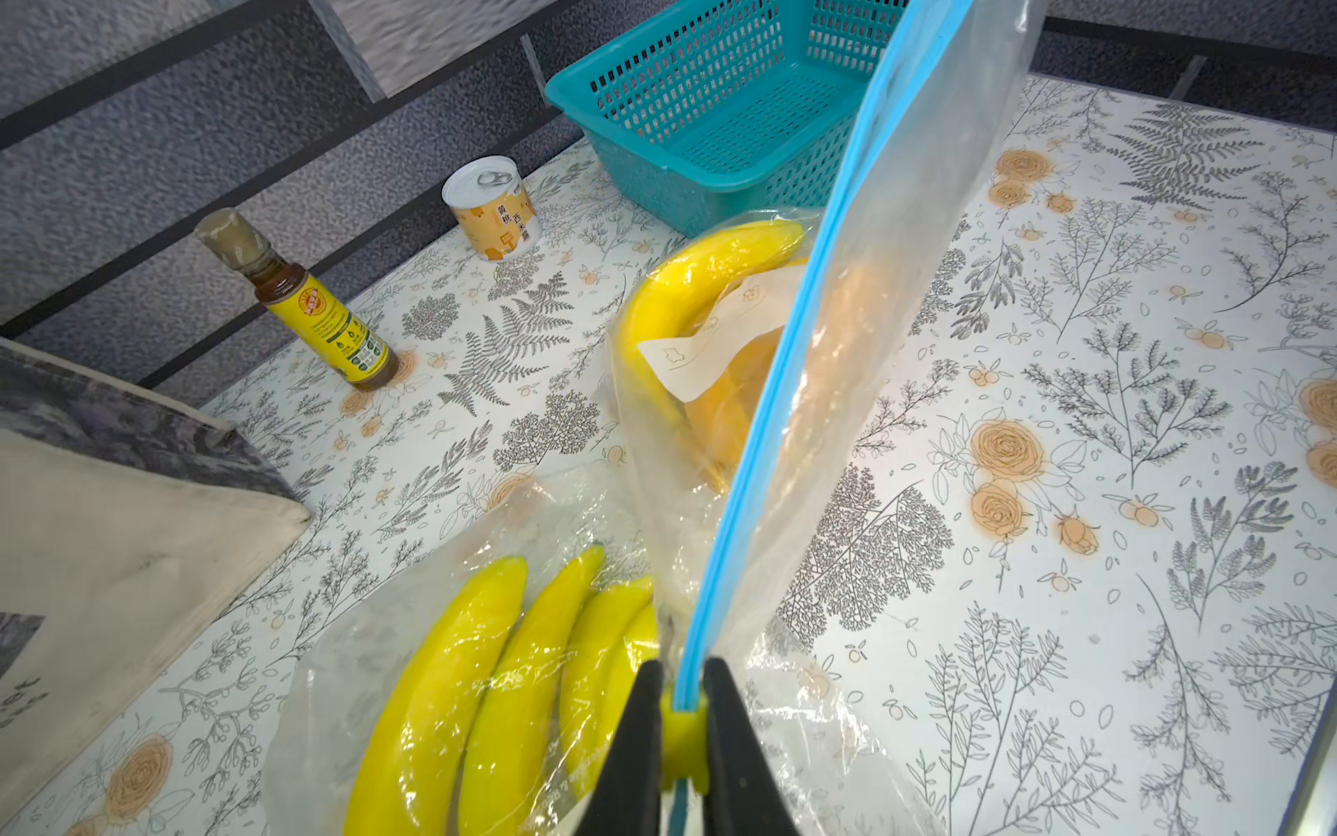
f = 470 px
**In normalised coordinates running from -1 at the right edge to +1 at the left edge, is the banana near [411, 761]'s horizontal coordinate negative or positive?**
Positive.

**Suppose the banana gets bumped leftward in the photo. Does that move it toward the centre?**
No.

